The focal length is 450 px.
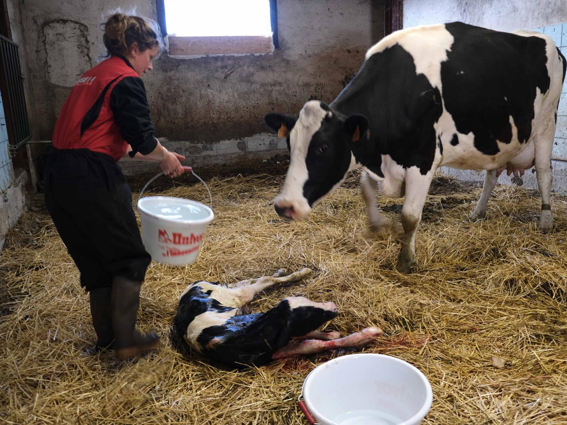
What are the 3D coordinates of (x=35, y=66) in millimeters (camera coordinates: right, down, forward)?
(-3416, -2016, 6160)

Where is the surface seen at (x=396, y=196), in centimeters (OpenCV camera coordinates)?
(82, -11, 323)

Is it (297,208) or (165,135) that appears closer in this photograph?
(297,208)

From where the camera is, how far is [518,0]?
5057 mm

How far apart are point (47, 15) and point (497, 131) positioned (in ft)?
19.4

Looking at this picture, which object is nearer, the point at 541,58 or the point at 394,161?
the point at 394,161

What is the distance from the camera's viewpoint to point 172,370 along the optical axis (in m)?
2.10

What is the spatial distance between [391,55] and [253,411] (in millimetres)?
2413

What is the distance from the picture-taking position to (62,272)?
10.8ft

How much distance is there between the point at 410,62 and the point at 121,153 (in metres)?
2.01

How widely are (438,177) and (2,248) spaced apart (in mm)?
5102

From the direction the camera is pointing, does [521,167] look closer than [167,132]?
Yes

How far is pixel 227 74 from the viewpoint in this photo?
702 centimetres

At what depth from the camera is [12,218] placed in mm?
4138

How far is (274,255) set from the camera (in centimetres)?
342

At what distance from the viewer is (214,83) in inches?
275

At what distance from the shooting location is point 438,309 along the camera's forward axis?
2.57 m

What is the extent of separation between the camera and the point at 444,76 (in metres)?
3.05

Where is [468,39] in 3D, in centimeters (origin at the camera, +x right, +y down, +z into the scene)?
(136, -127, 329)

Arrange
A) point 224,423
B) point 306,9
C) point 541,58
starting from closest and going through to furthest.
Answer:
point 224,423 < point 541,58 < point 306,9

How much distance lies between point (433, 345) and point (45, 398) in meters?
1.81

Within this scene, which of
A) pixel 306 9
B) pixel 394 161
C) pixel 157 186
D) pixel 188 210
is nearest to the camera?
pixel 188 210

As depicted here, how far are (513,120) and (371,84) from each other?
4.16 ft
